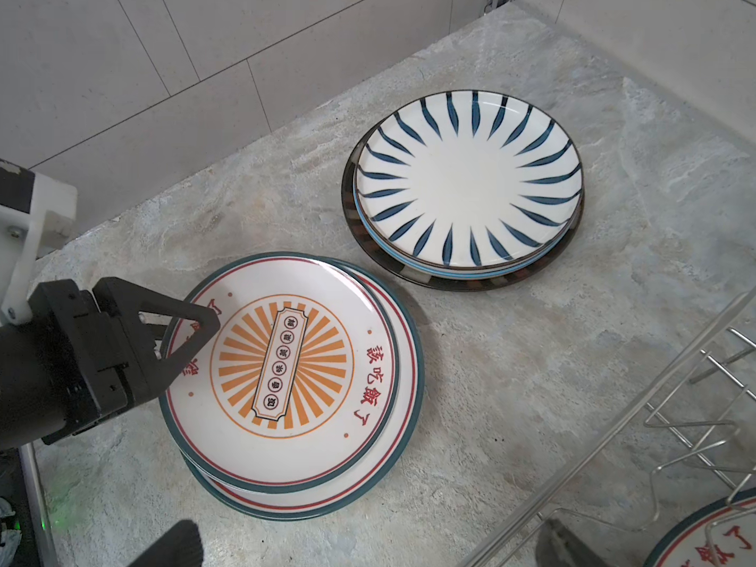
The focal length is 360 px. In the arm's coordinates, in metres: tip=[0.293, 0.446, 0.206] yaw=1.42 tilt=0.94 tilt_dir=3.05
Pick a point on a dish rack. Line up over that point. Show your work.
Dish rack: pixel (747, 403)
Spot straight below the gripper: (384, 532)
Error right in the picture: about 0.278 m
Error up in the picture: about 0.084 m
Picture right, in the arm's axes = (cos(yaw), sin(yaw)) = (cos(1.42), sin(1.42)) = (0.150, 0.989)
Picture up, in the arm's axes = (-sin(yaw), cos(yaw)) = (-0.989, 0.150)
Move = error right * picture right + error up * picture up = 0.278 * (0.150, 0.989) + 0.084 * (-0.989, 0.150) = (-0.041, 0.288) m
Goal = tip + move = (0.293, 0.446) + (-0.041, 0.288) = (0.252, 0.734) m
Length of the move = sqrt((-0.041)^2 + 0.288^2) = 0.291 m
Already lined up (within 0.02 m)? 0.291 >= 0.02, so no
